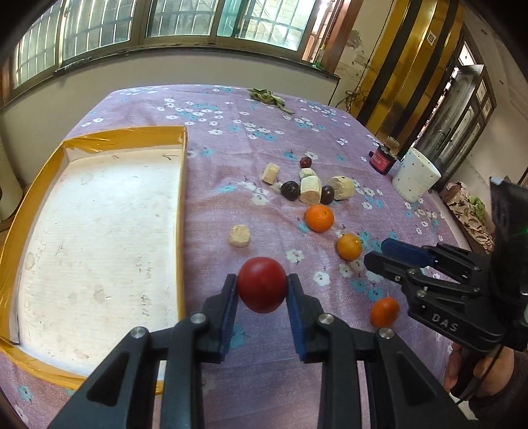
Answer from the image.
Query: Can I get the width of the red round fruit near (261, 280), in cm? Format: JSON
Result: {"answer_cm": 2.7}
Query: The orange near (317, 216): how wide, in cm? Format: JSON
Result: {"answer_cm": 3.4}
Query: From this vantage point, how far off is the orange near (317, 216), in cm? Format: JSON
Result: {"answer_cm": 23.0}
